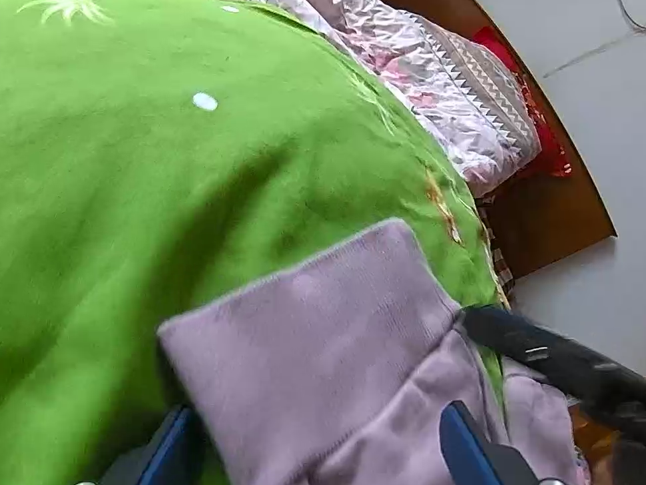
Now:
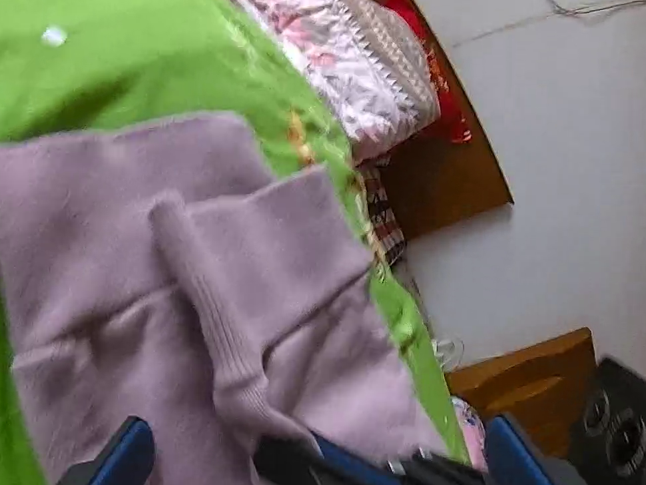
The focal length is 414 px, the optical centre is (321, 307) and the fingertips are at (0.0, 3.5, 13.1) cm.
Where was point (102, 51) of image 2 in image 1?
[256, 118]
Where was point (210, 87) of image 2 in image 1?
[359, 150]
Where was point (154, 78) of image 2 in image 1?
[310, 145]
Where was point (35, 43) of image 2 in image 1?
[185, 110]
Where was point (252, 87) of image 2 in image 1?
[393, 148]
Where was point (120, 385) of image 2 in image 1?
out of view
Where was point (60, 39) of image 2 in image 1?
[211, 106]
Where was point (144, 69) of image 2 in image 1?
[300, 137]
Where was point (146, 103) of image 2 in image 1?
[308, 172]
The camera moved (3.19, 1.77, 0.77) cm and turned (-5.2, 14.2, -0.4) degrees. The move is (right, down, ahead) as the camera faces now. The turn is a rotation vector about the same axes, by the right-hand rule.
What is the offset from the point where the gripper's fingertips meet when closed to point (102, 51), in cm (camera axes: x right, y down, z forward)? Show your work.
Match in image 1: (256, 118)
Lens distortion: too large to triangulate
Depth ≈ 14.7 cm
Right of the camera ≈ -10.4 cm
Down from the camera ≈ -12.1 cm
Offset = (right, down, depth) − fingertips = (-10.4, -12.1, 14.7) − (0.0, 3.5, 13.1) = (-10.4, -15.6, 1.6) cm
Between the fingers? no
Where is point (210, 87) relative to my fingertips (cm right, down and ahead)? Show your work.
Match in image 1: (359, 150)
Lens distortion: too large to triangulate
Depth ≈ 21.0 cm
Right of the camera ≈ -6.5 cm
Down from the camera ≈ -12.8 cm
Offset = (right, down, depth) − fingertips = (-6.5, -12.8, 21.0) − (0.0, 3.5, 13.1) = (-6.5, -16.3, 7.9) cm
Between the fingers? no
